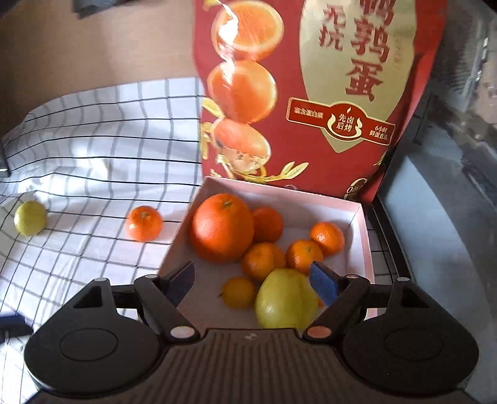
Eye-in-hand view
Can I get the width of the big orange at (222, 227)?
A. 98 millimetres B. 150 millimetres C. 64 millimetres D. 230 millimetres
C
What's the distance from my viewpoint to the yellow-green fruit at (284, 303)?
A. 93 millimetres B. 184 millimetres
B
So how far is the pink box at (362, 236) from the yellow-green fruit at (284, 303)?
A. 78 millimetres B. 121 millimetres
B
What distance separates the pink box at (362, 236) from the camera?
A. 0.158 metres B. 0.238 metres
B
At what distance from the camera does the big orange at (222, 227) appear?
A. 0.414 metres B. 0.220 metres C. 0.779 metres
B
